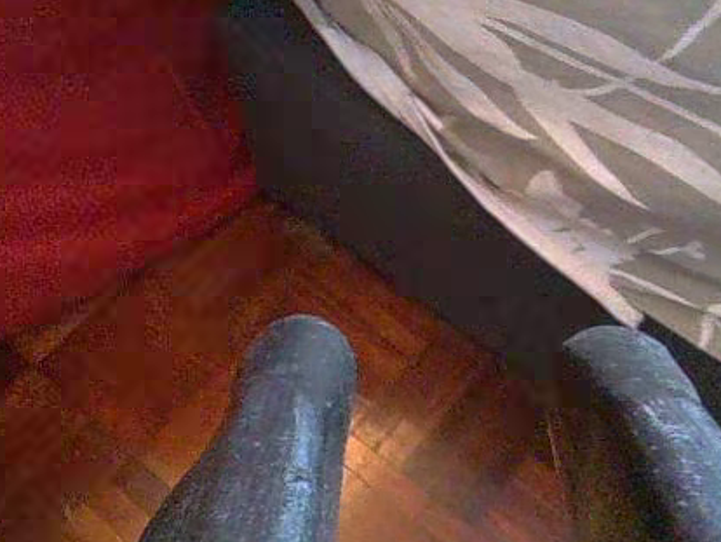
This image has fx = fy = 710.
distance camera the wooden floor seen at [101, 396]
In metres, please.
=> Around 0.567 metres.
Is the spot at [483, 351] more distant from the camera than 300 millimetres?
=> Yes.
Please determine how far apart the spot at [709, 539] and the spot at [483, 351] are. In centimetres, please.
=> Around 52.4 centimetres.
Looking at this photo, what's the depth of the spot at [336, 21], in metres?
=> Around 0.391 metres.
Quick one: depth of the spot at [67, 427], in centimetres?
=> Around 55.7 centimetres.
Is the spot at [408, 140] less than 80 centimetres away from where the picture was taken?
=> Yes.
